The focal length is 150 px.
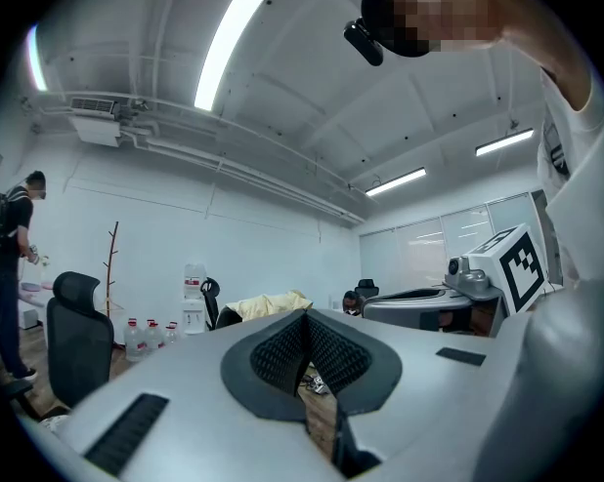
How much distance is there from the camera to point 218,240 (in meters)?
2.067

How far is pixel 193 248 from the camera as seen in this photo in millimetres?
1810

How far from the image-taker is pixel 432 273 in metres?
2.456

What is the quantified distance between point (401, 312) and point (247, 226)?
8.250 ft

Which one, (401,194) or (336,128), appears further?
(401,194)

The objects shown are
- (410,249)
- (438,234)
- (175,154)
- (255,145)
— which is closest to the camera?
(175,154)

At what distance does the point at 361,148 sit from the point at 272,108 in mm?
1839

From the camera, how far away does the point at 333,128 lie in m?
2.208

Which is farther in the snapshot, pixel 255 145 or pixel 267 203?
pixel 267 203

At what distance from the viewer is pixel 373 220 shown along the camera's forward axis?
12.287 ft

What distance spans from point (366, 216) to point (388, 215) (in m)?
0.658

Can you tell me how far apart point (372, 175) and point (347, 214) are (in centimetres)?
114.8

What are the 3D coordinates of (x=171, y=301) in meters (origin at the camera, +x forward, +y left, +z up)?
(1.486, 1.709, -0.814)

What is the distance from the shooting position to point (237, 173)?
1970 mm

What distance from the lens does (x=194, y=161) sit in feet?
5.320

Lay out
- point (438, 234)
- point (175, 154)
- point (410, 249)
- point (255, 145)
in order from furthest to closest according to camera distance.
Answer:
point (410, 249) → point (438, 234) → point (255, 145) → point (175, 154)

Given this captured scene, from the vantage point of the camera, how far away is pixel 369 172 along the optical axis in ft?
9.511

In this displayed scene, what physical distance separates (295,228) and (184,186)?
84.49 inches

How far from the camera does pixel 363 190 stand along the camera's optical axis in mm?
3813

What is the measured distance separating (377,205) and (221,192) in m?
3.713

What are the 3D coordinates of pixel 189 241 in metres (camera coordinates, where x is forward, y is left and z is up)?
(1.789, 1.594, -0.014)

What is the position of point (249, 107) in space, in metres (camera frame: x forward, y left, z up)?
(1.760, 0.823, 2.099)

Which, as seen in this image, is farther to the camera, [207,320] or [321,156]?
[321,156]
